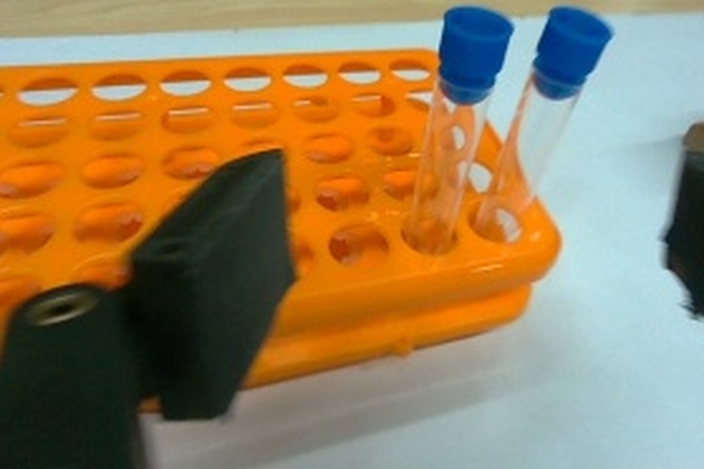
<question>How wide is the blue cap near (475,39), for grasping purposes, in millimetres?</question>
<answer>15 mm.</answer>
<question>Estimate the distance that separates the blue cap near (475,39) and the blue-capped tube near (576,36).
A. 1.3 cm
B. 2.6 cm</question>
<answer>B.</answer>
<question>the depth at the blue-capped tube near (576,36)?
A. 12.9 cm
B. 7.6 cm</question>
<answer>A.</answer>
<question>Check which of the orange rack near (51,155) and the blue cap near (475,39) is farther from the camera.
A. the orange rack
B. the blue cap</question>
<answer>A.</answer>
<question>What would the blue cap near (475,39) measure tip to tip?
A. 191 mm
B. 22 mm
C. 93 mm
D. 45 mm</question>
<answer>B.</answer>
